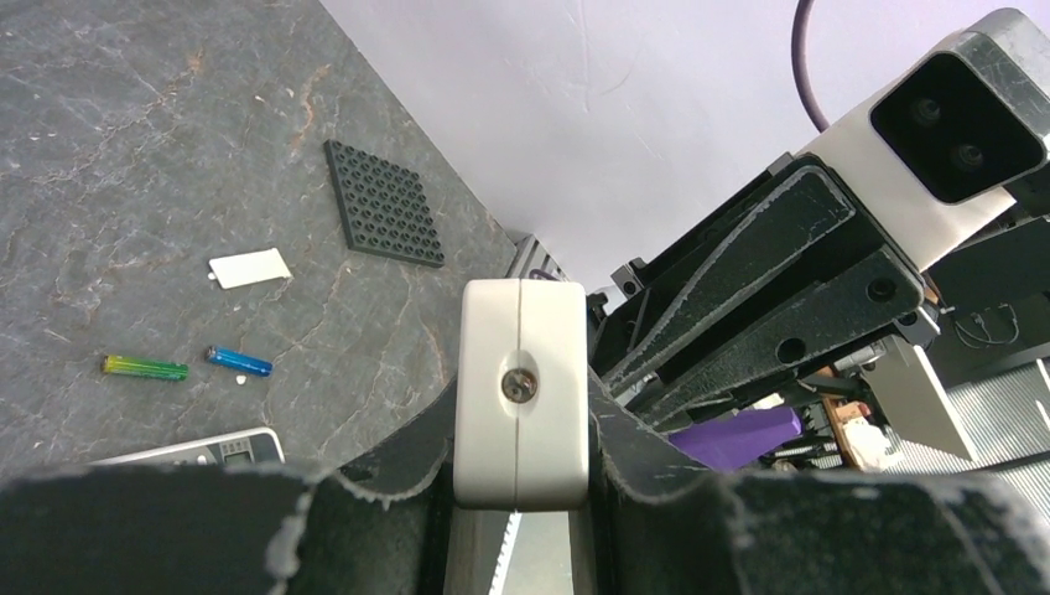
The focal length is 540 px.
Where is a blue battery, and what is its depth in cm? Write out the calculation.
Position in the image: (228, 358)
Edges: (207, 352), (271, 370)
Size in the image = sqrt((271 - 207)**2 + (370 - 352)**2) = 66 px
True size ~ 4.3 cm
Distance from the camera = focal length * true size / size in the image = 540 * 4.3 / 66 = 35.2 cm
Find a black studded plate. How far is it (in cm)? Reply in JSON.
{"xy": [384, 211], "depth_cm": 56.7}
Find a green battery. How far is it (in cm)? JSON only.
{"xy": [129, 366], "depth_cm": 30.7}
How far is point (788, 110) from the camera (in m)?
0.693
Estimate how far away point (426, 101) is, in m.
0.775
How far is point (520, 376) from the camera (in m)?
0.078
